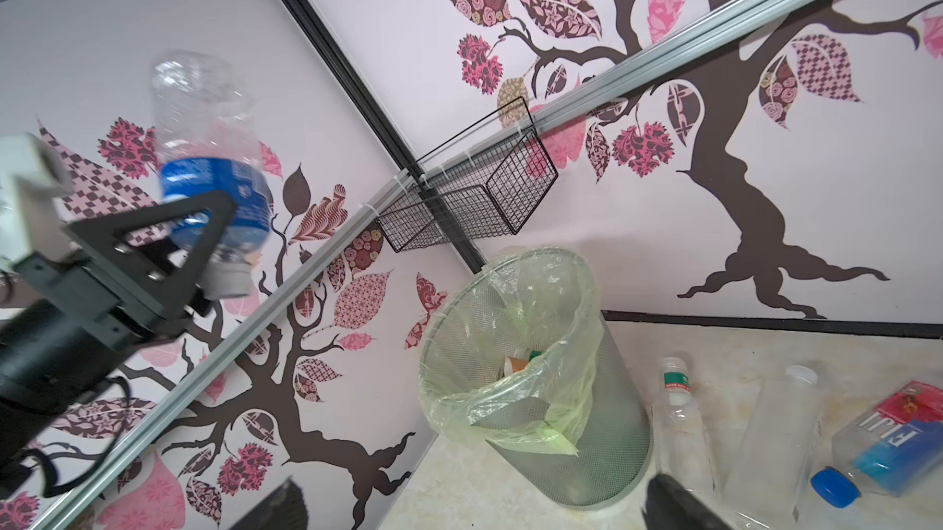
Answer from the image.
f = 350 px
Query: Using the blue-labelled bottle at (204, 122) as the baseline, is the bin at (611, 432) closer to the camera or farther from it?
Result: farther
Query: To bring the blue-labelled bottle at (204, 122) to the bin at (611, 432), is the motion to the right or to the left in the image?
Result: right
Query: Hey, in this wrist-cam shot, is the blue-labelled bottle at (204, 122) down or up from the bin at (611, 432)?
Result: up
